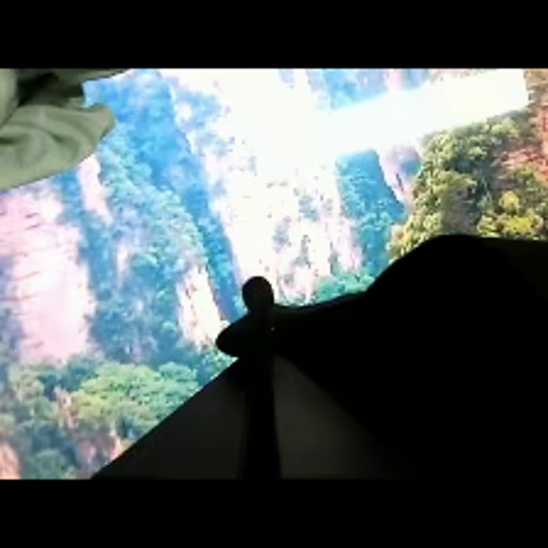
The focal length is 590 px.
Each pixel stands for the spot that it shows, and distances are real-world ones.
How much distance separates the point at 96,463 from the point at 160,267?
0.476ft

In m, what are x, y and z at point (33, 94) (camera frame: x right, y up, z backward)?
(-0.147, 0.126, -0.388)

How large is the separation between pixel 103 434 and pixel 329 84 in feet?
0.959

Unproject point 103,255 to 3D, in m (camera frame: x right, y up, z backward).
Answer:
(-0.106, 0.020, -0.410)

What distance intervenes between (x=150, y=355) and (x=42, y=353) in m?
0.075

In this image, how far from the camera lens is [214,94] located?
410 mm

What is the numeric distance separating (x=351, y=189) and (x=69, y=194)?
19.6 centimetres

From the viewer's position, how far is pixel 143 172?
16.13 inches

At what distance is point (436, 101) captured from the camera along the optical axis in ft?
1.360

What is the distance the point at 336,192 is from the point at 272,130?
62 mm

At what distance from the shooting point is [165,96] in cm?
40.9

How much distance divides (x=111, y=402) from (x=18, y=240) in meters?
0.130

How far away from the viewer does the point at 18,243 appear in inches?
16.09

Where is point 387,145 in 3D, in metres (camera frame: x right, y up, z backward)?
(0.093, 0.098, -0.414)

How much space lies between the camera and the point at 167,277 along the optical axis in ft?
1.351

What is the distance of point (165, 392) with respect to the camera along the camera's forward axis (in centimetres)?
41.3

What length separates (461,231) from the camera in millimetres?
416

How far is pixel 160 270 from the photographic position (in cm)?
41.1
